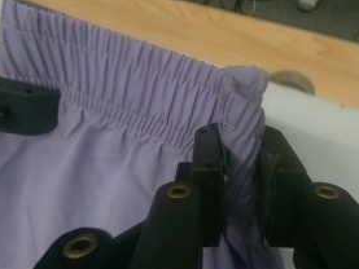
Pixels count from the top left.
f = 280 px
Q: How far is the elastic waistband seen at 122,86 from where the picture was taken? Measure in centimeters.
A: 12.1 cm
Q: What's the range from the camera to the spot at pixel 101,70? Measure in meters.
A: 0.115 m
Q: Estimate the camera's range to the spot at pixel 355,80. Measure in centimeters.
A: 25.0 cm
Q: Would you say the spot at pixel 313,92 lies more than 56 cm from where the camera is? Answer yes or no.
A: No
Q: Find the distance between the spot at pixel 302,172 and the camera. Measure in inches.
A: 2.9 in
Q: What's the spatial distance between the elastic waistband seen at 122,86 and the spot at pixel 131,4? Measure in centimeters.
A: 29.4 cm
